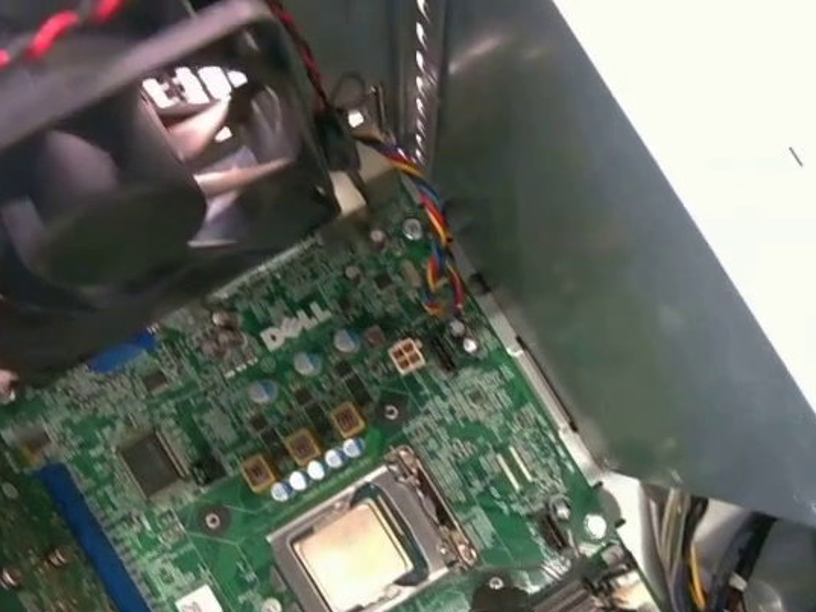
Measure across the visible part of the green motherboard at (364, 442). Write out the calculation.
True span ≈ 16.1 cm
Endpoints: (131, 577), (513, 356)
Apparent span = √((513 − 131)² + (577 − 356)²) = 441 px
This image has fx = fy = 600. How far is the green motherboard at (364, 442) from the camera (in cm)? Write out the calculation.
Depth = focal length × true span / apparent span = 600 × 16.1 / 441 = 21.9 cm
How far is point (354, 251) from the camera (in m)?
0.230
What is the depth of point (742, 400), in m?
0.109
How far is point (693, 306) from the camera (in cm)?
10.7
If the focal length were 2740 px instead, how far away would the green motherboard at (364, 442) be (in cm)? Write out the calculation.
Depth = focal length × true span / apparent span = 2740 × 16.1 / 441 = 100.0 cm
